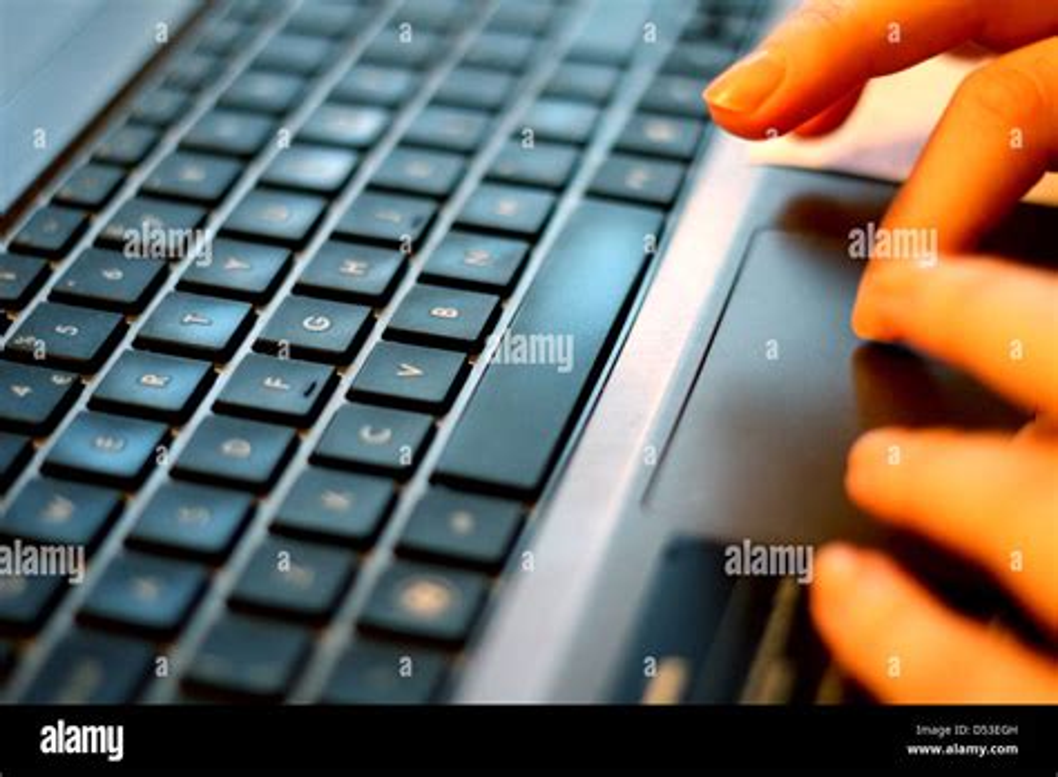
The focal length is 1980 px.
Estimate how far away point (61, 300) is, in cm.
48.6
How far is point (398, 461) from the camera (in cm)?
44.3
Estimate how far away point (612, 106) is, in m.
0.560
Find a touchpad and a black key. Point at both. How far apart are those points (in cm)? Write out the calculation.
Touchpad: pixel (795, 400), depth ≈ 47.6 cm
Black key: pixel (572, 315), depth ≈ 48.7 cm
Difference in the image plane ≈ 5.7 cm
Depth difference = 48.7 - 47.6 = 1.1 cm
Distance = sqrt(difference in the image plane^2 + depth difference^2) = sqrt(5.7^2 + 1.1^2) = 5.8 cm
